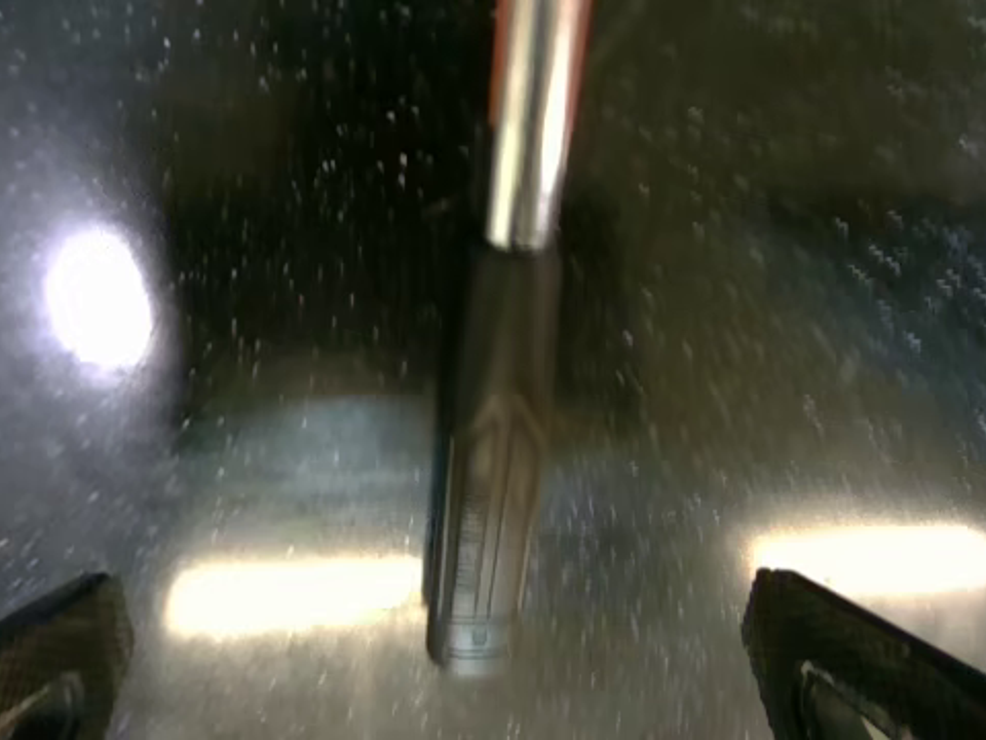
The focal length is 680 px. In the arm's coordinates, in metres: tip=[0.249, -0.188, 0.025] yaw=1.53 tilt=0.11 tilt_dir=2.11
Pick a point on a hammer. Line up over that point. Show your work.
Hammer: pixel (491, 412)
Spot straight below the gripper: (429, 493)
Error right in the image ≈ 0.009 m
Error up in the image ≈ 0.019 m
Image right, in the arm's axes = (cos(yaw), sin(yaw)) = (cos(1.53), sin(1.53)) = (0.041, 0.999)
Image up, in the arm's axes = (-sin(yaw), cos(yaw)) = (-0.999, 0.041)
Move = error right × image right + error up × image up = 0.009 × (0.041, 0.999) + 0.019 × (-0.999, 0.041) = (-0.019, 0.010) m
Target = tip + move = (0.249, -0.188) + (-0.019, 0.010) = (0.230, -0.178) m
Distance to move = √((-0.019)² + 0.010²) = 0.021 m
Lined up already (within 0.02 m)? 0.021 ≥ 0.02, so no
